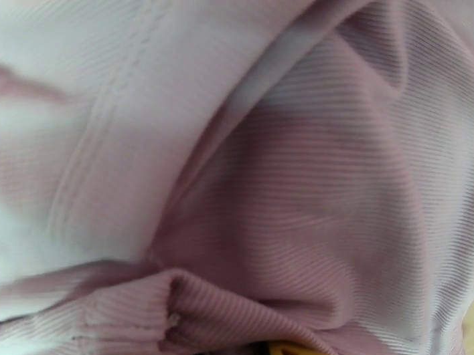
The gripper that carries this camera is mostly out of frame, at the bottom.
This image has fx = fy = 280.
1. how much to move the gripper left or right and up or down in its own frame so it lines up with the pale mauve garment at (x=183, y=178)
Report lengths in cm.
Left by 1.4 centimetres and up by 5.7 centimetres
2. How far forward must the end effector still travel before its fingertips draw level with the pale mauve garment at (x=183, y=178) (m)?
Approx. 0.015 metres
